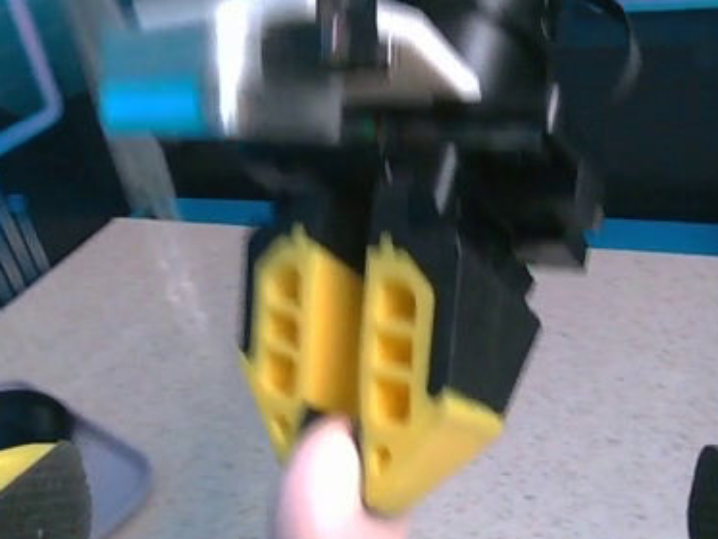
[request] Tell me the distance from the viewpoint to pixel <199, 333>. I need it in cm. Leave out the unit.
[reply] 67.3
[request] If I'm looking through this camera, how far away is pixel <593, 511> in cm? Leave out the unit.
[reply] 45.2
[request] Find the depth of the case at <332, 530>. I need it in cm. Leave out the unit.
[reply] 17.9
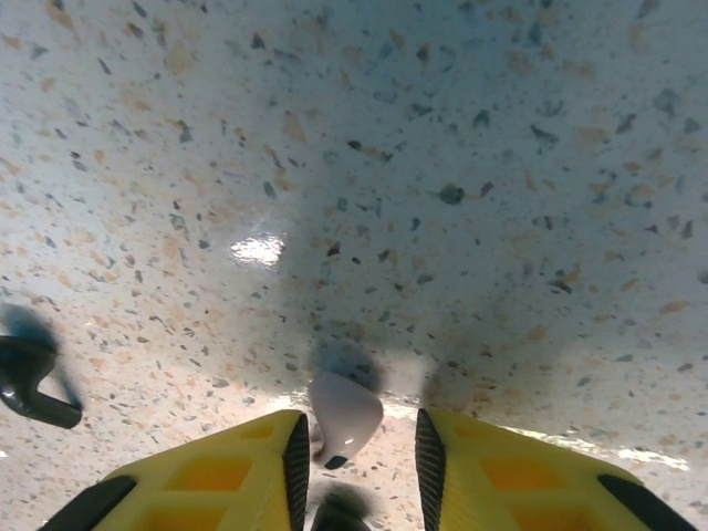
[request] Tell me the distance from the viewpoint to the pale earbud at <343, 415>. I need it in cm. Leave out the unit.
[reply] 8.5
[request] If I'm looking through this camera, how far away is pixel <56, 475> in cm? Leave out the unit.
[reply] 14.4
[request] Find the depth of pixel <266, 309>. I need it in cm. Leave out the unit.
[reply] 8.9
